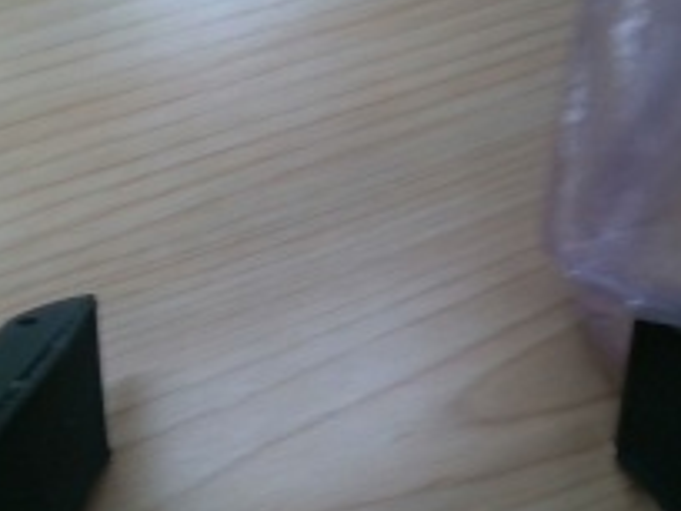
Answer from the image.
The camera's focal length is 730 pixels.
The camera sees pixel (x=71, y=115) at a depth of 5.3 in.
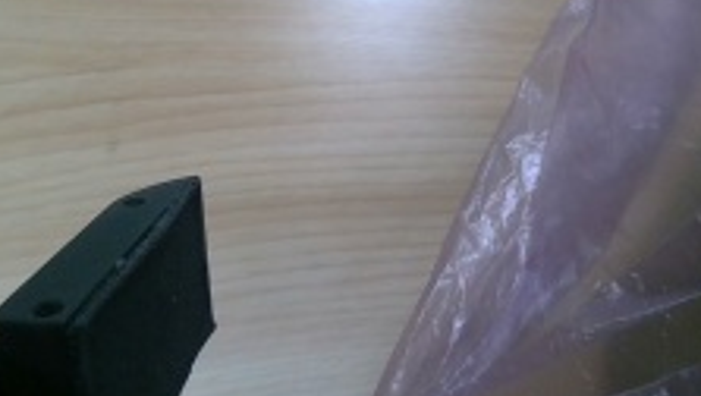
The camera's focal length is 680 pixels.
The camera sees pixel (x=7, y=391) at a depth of 2.7 in.
